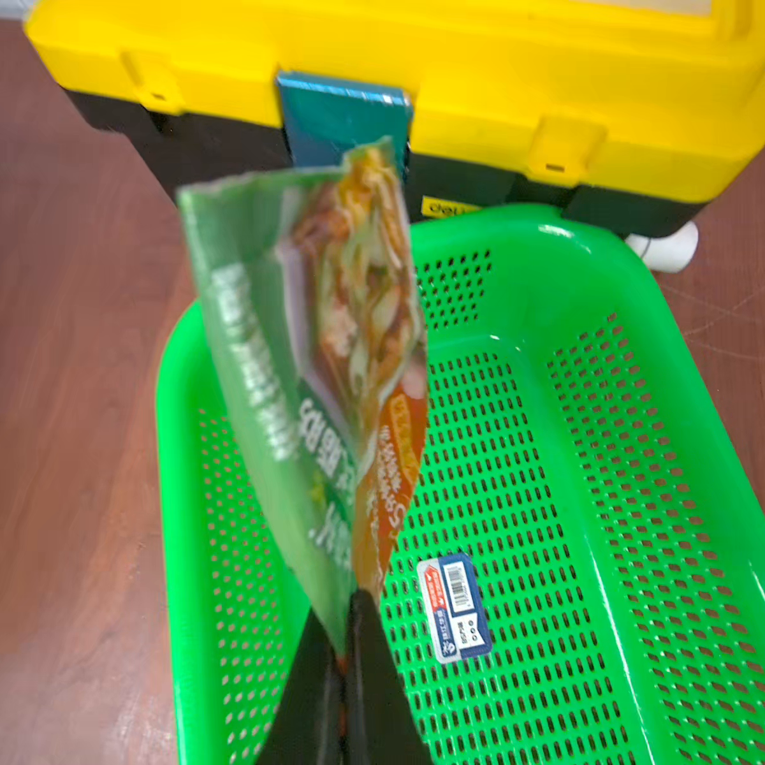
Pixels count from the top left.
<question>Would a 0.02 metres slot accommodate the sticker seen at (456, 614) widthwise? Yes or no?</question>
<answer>no</answer>
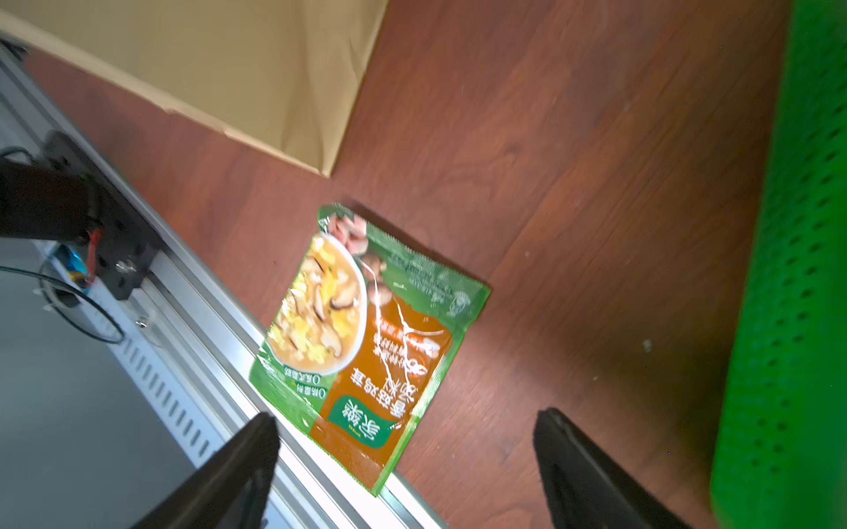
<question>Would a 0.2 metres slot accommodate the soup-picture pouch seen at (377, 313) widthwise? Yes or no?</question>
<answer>yes</answer>
